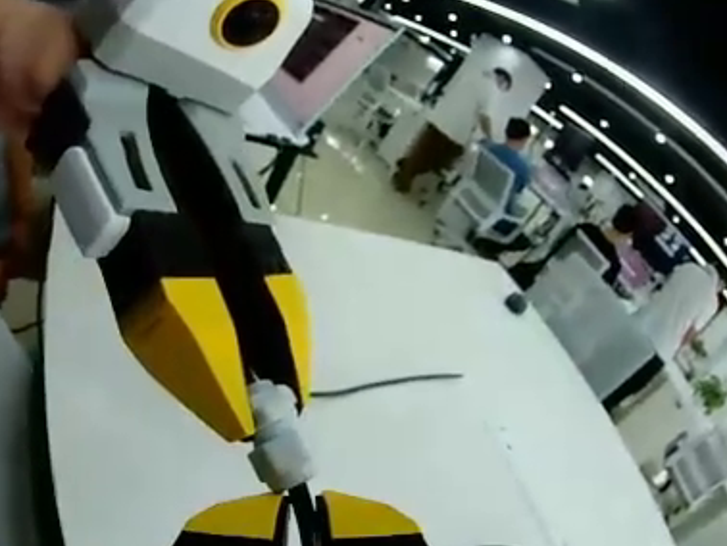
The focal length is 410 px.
Out of the gland at (274, 443) and point (27, 483), the one further from the camera is point (27, 483).
Out of point (341, 185) and point (435, 287), the one further from the camera is point (341, 185).
Out of point (81, 277) and point (187, 452), the one further from the camera is point (81, 277).
Out of point (426, 58) and point (214, 527), the one further from the camera is point (426, 58).
The distance from point (435, 287) to the gland at (274, 443) is 76.4 centimeters.
The Euclidean distance from point (27, 483) to point (187, 452) measures 14.7 centimeters.
